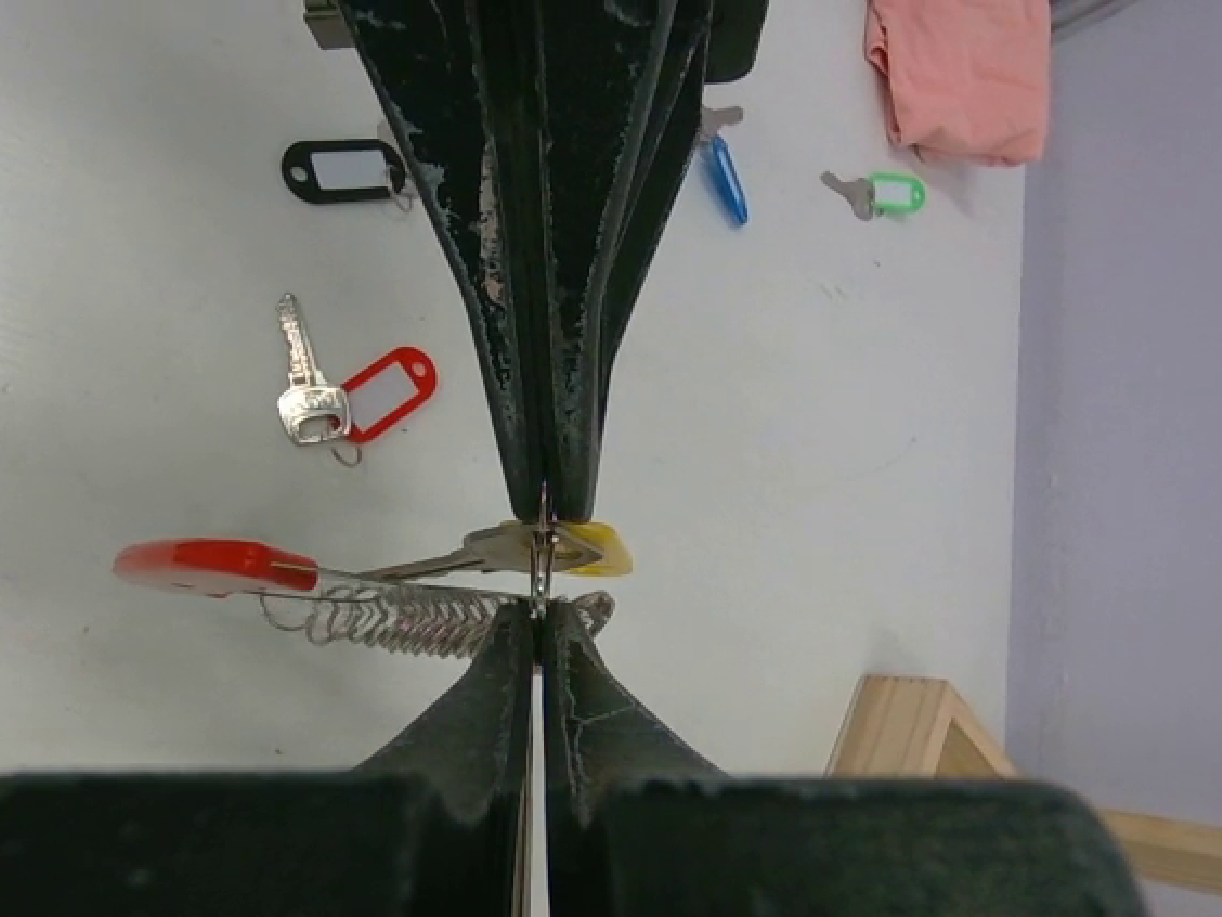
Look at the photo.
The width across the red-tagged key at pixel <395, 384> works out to 22 millimeters.
